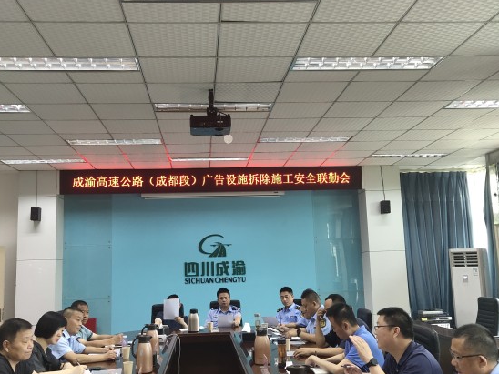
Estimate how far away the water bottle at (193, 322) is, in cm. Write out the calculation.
Edges: (193, 309), (193, 332)
True size ≈ 28.1 cm
Size in pixels = 332 − 309 = 23 px
Focal length ≈ 550 px
Distance = focal length × true size ÷ size in pixels = 550 × 28.1 ÷ 23 = 672.0 cm
